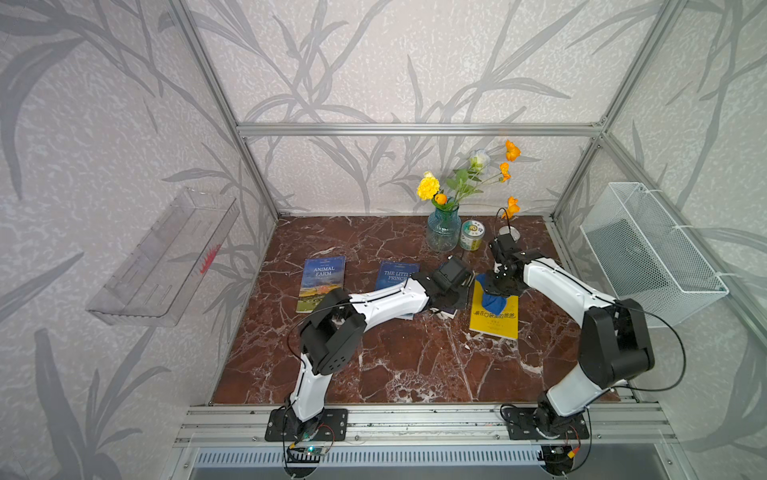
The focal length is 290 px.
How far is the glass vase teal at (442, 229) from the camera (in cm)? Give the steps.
Physical size ≈ 12.1 cm
Opposite edges: (425, 229), (459, 229)
Apparent size = 459 - 425 = 34 px
Depth = focal length · physical size / apparent size = 290 · 12.1 / 34 = 103.2 cm
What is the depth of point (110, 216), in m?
0.575
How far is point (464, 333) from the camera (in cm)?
90.9
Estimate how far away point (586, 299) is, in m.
0.508
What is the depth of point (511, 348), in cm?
87.9
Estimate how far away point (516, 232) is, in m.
1.097
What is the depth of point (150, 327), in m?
0.665
